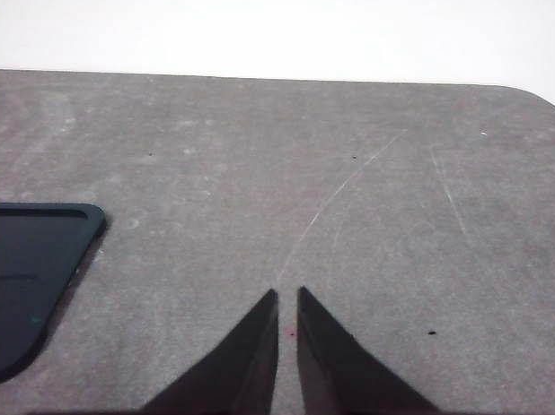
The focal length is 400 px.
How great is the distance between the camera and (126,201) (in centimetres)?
36.3

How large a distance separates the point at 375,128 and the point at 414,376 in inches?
14.42

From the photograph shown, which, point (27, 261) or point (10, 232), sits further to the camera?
point (10, 232)

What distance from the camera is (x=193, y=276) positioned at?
29.0cm

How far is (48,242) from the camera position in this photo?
0.31 m

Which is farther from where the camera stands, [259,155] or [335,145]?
[335,145]

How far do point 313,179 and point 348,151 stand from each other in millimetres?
85

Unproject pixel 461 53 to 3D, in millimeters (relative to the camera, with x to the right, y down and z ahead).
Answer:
(307, -259, 674)

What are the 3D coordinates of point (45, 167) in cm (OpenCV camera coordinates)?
(-22.7, -4.0, 40.3)

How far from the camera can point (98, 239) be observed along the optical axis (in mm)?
317

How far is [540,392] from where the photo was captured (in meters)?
0.23

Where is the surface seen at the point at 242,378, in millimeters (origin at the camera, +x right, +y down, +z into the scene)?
(-6, 32, 76)

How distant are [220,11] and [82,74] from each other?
9.38 inches

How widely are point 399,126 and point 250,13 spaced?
0.29 m

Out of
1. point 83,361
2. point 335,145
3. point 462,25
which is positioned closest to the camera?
point 83,361

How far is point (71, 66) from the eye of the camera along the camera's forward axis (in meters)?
0.65

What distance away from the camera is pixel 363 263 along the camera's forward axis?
1.023 feet

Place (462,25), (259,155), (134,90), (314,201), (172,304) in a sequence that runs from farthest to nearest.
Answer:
(462,25)
(134,90)
(259,155)
(314,201)
(172,304)

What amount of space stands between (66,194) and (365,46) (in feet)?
1.68

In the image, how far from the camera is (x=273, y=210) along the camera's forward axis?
14.33 inches

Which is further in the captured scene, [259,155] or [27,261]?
[259,155]

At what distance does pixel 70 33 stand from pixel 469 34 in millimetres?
631

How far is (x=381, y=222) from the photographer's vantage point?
0.36m
